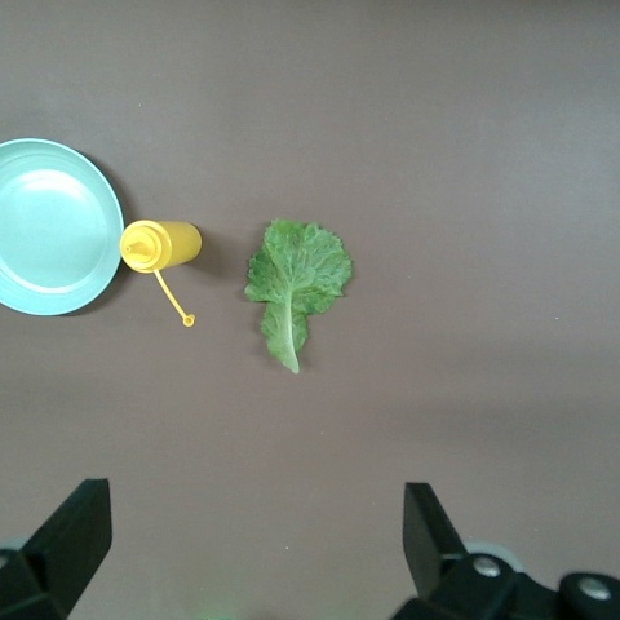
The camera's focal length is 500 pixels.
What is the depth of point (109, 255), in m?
0.577
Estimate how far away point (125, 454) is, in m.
0.641
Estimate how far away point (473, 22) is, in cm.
53.5
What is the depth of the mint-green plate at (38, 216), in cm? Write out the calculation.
Real span ≈ 19.8 cm
Edges: (38, 140), (38, 314)
Apparent span = 314 − 140 = 174 px
Distance from the camera = focal length × real span / apparent span = 500 × 19.8 / 174 = 56.9 cm
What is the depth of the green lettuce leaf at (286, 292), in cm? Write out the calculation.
Real span ≈ 13.9 cm
Edges: (263, 334), (322, 229)
Apparent span = √((322 − 263)² + (334 − 229)²) = 120 px
Distance from the camera = focal length × real span / apparent span = 500 × 13.9 / 120 = 57.9 cm
